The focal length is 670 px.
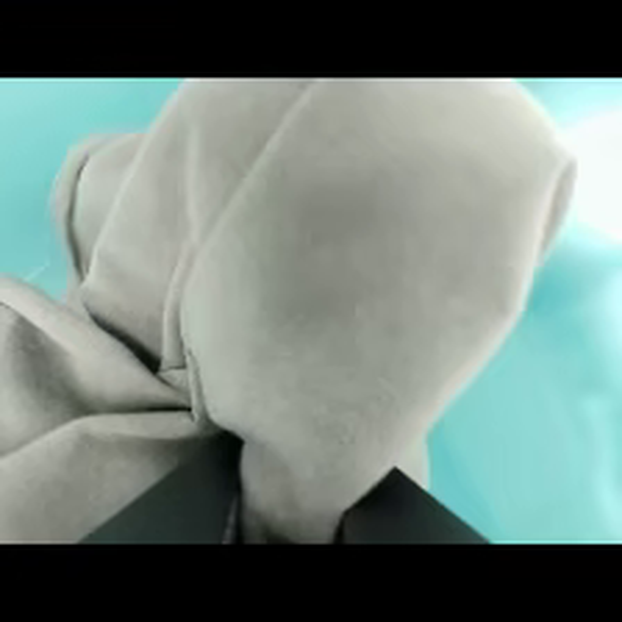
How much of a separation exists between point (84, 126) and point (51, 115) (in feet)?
0.07

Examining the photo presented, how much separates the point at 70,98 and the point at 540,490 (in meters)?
0.40

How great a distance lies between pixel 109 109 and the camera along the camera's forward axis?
426 millimetres

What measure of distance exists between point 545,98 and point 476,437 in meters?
0.24

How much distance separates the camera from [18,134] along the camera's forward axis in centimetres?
41.6

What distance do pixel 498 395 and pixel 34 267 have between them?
0.31 meters

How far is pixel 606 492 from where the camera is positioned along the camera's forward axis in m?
0.46

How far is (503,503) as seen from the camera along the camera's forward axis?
443 mm

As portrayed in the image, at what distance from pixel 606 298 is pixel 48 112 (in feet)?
1.29

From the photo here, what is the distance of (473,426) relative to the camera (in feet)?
1.46

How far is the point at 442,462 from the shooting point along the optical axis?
17.34 inches

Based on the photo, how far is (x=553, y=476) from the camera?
1.477 ft

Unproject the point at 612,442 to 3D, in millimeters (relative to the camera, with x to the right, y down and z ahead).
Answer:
(221, 83, 458)

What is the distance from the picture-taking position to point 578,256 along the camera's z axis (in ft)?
1.53

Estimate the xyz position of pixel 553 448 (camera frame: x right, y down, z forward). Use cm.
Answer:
(17.9, 8.6, 45.2)

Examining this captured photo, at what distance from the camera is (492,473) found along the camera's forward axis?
0.44 metres

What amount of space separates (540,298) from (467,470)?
129mm

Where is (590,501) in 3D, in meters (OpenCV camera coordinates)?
(0.204, 0.122, 0.453)
